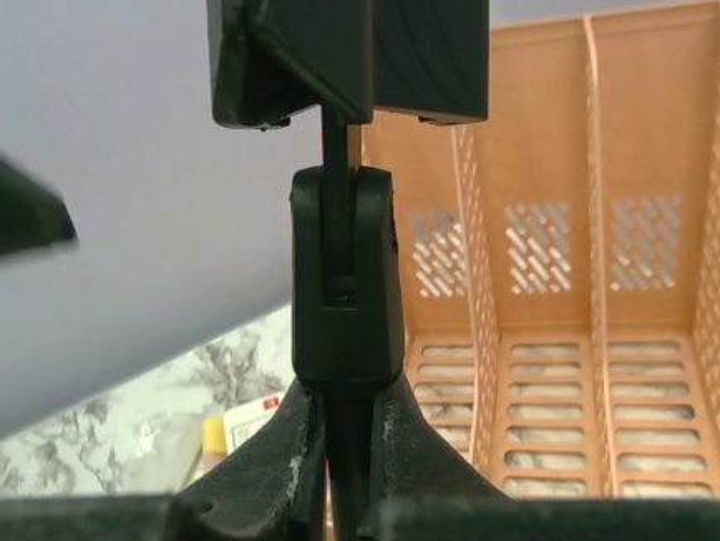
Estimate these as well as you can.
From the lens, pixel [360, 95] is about 4.1 inches away.
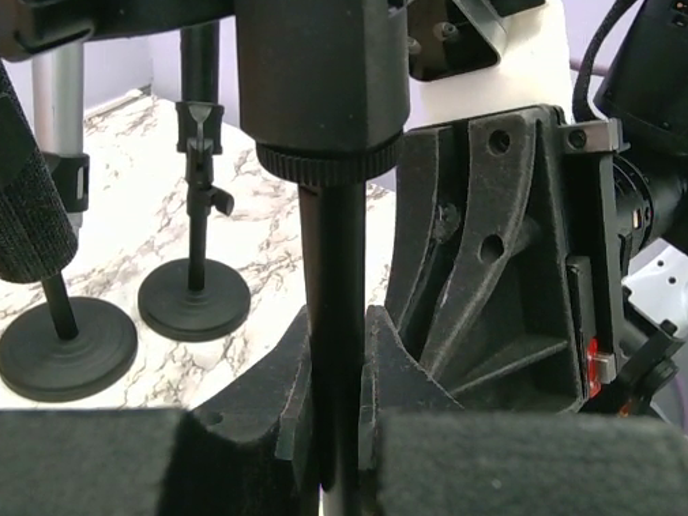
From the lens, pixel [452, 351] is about 6.1 inches away.
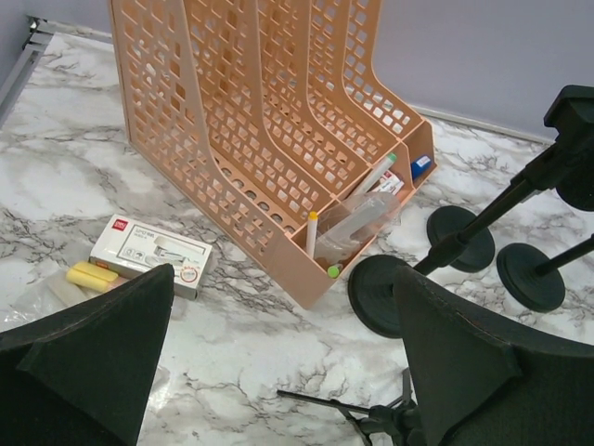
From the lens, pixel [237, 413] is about 13.8 inches away.
